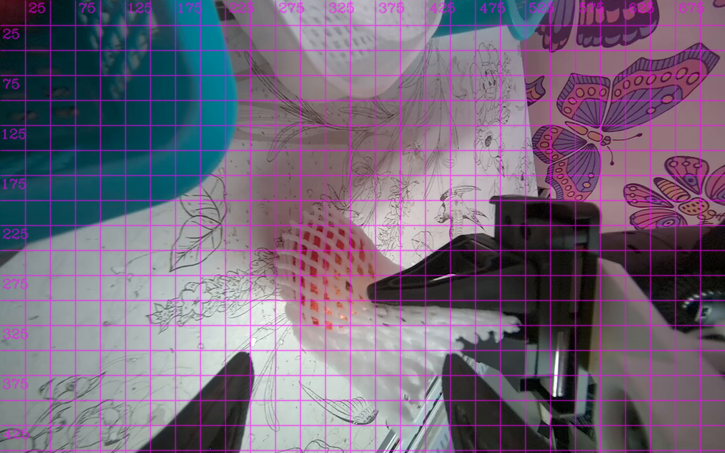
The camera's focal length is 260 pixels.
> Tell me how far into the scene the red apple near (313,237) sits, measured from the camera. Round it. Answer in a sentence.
Relative to the camera, the red apple near (313,237) sits at a depth of 0.17m.
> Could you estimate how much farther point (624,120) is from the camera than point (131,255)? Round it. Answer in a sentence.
Along the viewing axis, point (624,120) lies beyond point (131,255) by 0.33m.
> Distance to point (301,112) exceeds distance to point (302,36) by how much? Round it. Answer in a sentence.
The range offset of point (301,112) beyond point (302,36) is 0.07m.
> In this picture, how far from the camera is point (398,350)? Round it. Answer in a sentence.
The range from the camera to point (398,350) is 0.12m.
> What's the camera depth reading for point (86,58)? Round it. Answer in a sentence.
Looking through the camera, point (86,58) is about 0.12m away.
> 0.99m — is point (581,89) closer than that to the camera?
yes
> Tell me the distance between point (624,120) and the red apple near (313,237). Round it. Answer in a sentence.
The distance separating point (624,120) and the red apple near (313,237) is roughly 0.61m.
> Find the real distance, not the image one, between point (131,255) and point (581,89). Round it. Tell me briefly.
Straight-line distance, point (131,255) to point (581,89): 0.69m.
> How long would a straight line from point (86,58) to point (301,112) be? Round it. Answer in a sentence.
A straight line from point (86,58) to point (301,112) would be 0.13m long.
